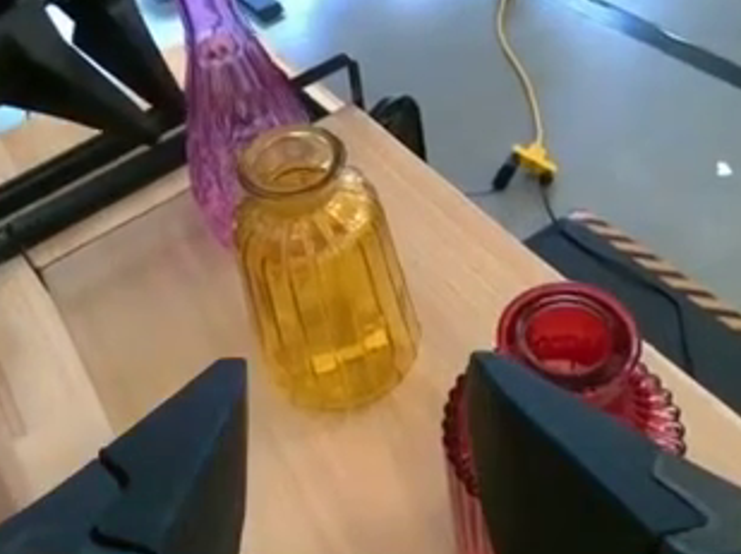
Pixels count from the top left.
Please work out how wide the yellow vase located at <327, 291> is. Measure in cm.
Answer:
5.4 centimeters
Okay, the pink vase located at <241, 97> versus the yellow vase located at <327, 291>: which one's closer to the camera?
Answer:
the yellow vase
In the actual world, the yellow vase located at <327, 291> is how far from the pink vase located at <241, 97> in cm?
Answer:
11.9 centimeters
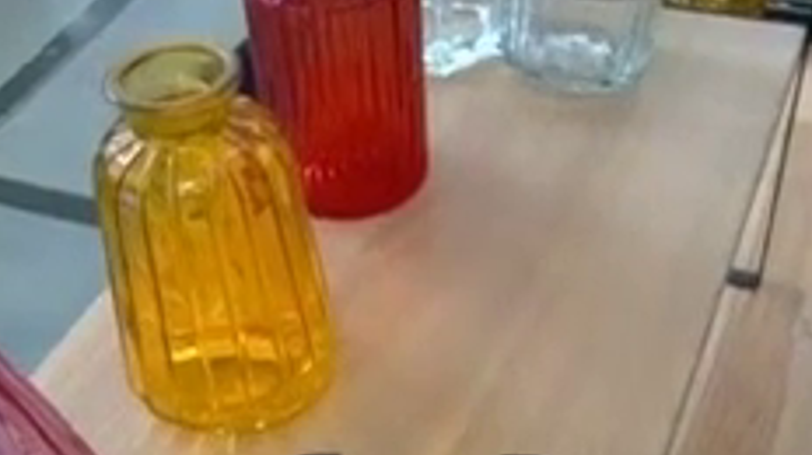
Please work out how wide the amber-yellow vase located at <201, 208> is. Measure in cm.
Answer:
5.7 centimeters
